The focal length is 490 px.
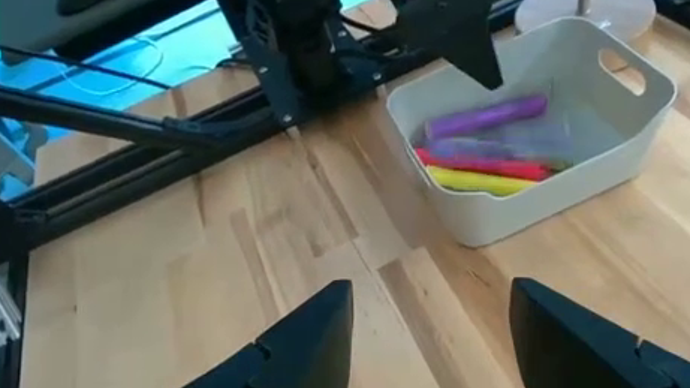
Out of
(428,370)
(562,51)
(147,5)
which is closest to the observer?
(428,370)

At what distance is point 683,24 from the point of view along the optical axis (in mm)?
486

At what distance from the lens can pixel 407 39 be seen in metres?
0.254

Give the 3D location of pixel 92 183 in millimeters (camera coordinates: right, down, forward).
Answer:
(-276, -11, 557)

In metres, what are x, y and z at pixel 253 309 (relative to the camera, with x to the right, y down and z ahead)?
(-0.075, 0.097, 0.411)

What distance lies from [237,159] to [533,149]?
1.012 feet

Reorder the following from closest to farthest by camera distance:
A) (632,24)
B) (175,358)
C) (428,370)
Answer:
(428,370)
(175,358)
(632,24)

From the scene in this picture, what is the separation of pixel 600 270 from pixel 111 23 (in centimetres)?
72.0

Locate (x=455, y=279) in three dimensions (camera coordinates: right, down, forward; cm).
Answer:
(8.8, 6.7, 37.5)

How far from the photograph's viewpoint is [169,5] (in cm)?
75.3

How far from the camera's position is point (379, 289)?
0.389 metres

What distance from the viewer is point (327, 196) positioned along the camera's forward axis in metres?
0.469

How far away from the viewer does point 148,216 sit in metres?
0.521

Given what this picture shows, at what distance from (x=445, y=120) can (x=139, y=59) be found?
525 mm

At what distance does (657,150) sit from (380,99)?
279mm

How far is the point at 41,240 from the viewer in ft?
1.752

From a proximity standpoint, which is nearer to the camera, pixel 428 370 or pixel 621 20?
pixel 428 370

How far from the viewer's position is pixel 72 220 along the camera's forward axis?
0.534m

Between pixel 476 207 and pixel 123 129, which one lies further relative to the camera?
pixel 123 129

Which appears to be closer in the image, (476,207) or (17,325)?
(476,207)

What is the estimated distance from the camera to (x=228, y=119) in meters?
0.571

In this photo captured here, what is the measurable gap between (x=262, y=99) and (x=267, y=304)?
0.259 m

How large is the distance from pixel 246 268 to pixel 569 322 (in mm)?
388
